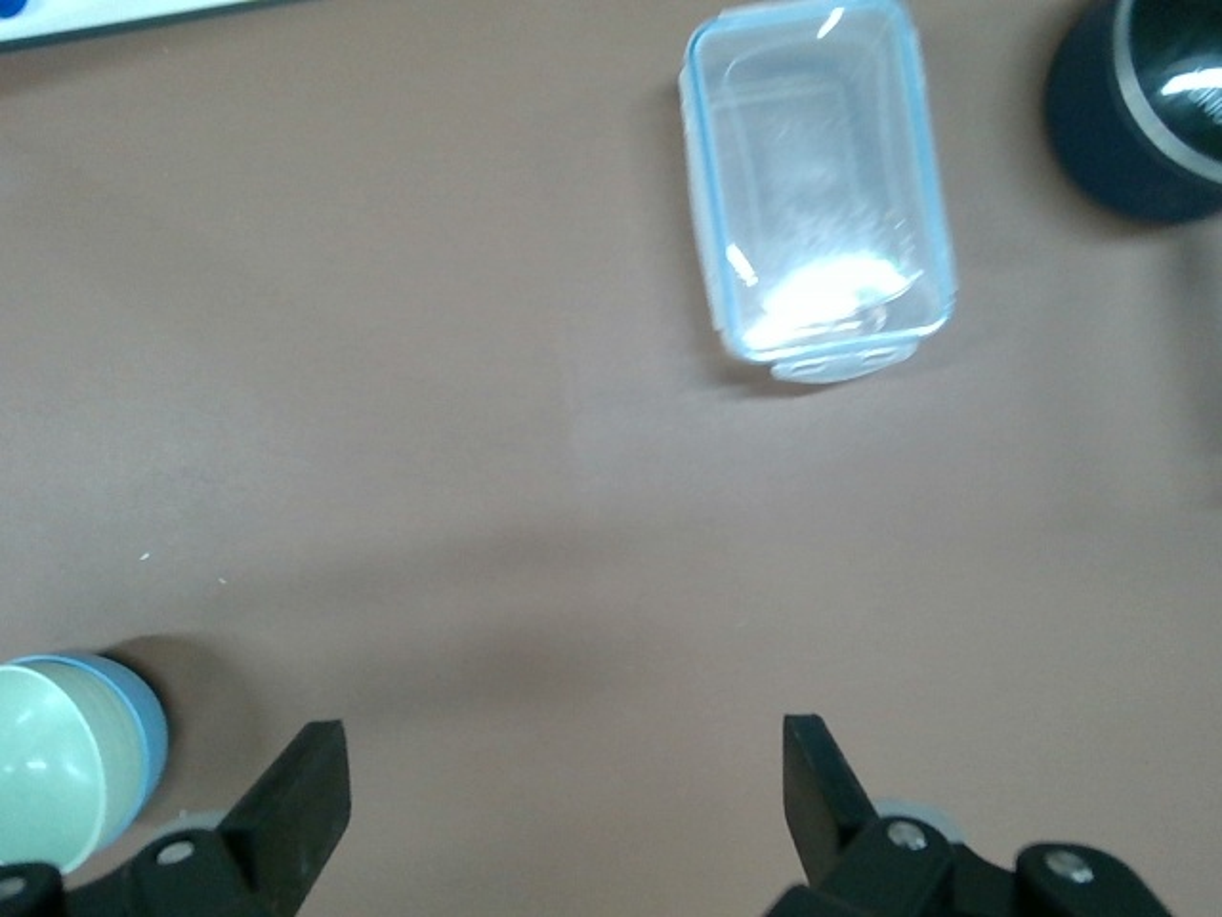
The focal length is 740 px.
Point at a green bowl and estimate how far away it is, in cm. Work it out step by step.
Location: (41, 782)
Edge pixels: (73, 667), (73, 868)
Apparent size = 868 - 667 = 201 px
Actual size ~ 12.4 cm
Distance from the camera = focal length * actual size / apparent size = 740 * 12.4 / 201 = 45.7 cm
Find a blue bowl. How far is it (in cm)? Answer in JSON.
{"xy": [149, 723], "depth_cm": 47.3}
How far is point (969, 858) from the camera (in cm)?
10.6
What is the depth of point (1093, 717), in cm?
49.4
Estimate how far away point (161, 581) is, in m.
0.517
